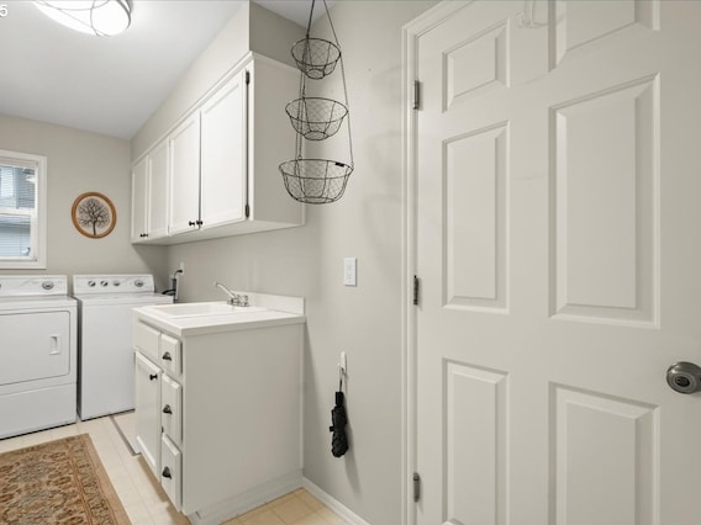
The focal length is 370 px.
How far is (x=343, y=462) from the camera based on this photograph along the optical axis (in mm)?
1736

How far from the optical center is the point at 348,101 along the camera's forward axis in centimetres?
174

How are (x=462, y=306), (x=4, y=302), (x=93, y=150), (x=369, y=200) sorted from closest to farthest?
(x=462, y=306)
(x=369, y=200)
(x=4, y=302)
(x=93, y=150)

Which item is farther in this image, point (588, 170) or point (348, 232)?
point (348, 232)

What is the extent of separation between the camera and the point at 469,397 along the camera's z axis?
1.26m

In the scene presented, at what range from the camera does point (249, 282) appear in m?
2.44

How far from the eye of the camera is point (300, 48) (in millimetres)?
1992

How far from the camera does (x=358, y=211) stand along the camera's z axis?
1.69m

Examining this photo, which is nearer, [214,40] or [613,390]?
[613,390]

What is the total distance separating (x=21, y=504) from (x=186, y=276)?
6.41ft

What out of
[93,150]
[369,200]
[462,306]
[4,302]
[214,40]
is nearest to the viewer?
[462,306]

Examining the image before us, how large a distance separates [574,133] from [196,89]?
2191 millimetres

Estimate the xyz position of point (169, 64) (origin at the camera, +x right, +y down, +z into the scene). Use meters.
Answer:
(-1.17, -1.28, 2.39)

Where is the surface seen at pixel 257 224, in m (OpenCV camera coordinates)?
(-0.51, -0.21, 2.03)

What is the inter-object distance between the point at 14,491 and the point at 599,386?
278cm

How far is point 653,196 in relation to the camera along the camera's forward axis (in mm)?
894

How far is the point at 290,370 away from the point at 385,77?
1.48m

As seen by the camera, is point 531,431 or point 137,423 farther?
point 137,423

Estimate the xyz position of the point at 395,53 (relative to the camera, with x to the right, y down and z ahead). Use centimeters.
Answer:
(18, -85, 152)

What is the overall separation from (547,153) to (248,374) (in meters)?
1.54

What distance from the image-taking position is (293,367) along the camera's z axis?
196 centimetres

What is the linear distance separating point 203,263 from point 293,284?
56.6 inches

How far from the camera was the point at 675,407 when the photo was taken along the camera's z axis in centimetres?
86
